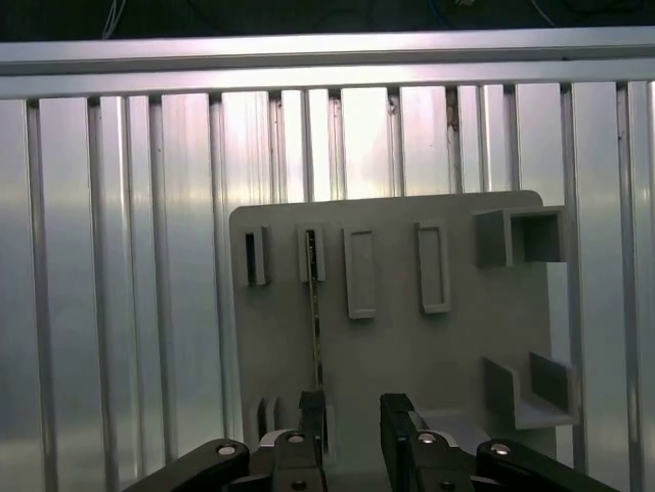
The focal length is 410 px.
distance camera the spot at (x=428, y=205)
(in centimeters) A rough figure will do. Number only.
26

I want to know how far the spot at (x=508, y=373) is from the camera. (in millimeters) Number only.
234

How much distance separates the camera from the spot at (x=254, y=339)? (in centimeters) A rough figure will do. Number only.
26

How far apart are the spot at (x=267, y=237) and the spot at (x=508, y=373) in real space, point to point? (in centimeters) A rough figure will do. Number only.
17

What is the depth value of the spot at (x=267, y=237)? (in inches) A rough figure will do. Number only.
10

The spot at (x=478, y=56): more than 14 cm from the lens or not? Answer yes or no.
yes

